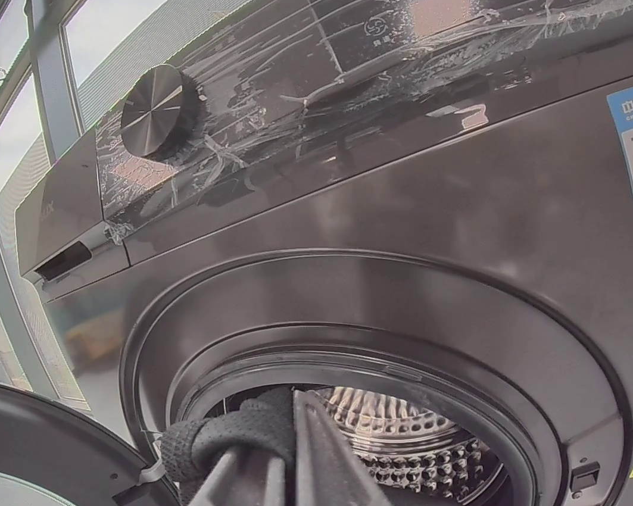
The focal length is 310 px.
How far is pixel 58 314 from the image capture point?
0.891ft

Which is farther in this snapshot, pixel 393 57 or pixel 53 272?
pixel 53 272

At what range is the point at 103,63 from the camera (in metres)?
0.975

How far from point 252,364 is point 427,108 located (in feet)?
0.615

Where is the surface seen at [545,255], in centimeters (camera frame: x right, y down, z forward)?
(11.1, 0.3, 13.3)

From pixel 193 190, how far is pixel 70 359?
0.966ft

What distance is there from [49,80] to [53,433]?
1492 millimetres

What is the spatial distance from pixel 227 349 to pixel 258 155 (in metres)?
0.139

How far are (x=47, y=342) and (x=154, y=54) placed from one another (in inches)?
71.29

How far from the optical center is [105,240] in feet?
0.682

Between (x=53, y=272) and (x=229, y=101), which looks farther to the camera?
(x=53, y=272)

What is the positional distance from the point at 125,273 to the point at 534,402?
296 mm

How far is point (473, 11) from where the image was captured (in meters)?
0.106

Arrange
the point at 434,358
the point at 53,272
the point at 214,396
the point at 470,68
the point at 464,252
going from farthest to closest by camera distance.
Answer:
the point at 53,272
the point at 214,396
the point at 434,358
the point at 464,252
the point at 470,68

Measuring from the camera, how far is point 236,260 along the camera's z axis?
18.0cm

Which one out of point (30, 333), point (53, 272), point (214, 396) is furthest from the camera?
point (30, 333)

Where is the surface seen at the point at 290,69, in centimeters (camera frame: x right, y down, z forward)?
(-1.2, -9.1, 13.8)

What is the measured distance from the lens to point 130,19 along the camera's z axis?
890 mm

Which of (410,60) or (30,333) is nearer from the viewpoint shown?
(410,60)

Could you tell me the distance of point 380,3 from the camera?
0.120m

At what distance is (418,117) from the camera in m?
0.130

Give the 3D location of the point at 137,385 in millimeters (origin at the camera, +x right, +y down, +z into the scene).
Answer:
(-169, 131, 258)

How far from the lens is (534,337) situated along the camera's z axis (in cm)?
14.8
